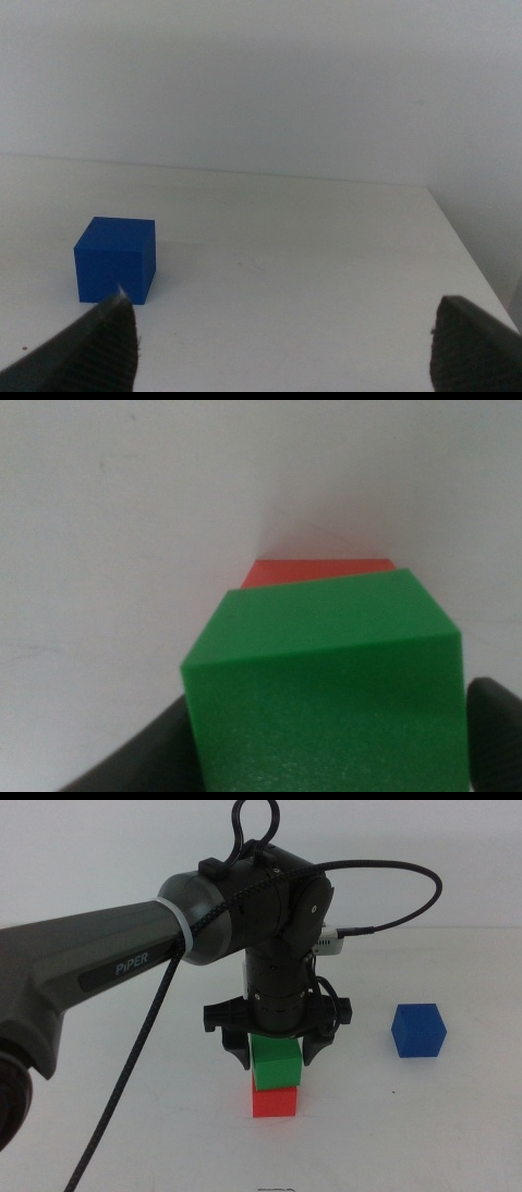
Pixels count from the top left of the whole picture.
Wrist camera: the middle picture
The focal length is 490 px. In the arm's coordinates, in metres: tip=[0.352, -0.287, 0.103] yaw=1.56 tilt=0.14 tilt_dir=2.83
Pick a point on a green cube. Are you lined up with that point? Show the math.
Green cube: pixel (324, 684)
Where the gripper would land: (350, 717)
Error right in the picture ~ -0.006 m
Error up in the picture ~ 0.018 m
Picture right, in the arm's axes = (cos(yaw), sin(yaw)) = (cos(1.56), sin(1.56)) = (0.011, 1.000)
Picture up, in the arm's axes = (-sin(yaw), cos(yaw)) = (-1.000, 0.011)
Move = error right * picture right + error up * picture up = -0.006 * (0.011, 1.000) + 0.018 * (-1.000, 0.011) = (-0.018, -0.006) m
Goal = tip + move = (0.352, -0.287) + (-0.018, -0.006) = (0.334, -0.293) m
Distance to move = sqrt((-0.018)**2 + (-0.006)**2) = 0.019 m
Lined up (within 0.02 m)? 0.019 < 0.02, so yes
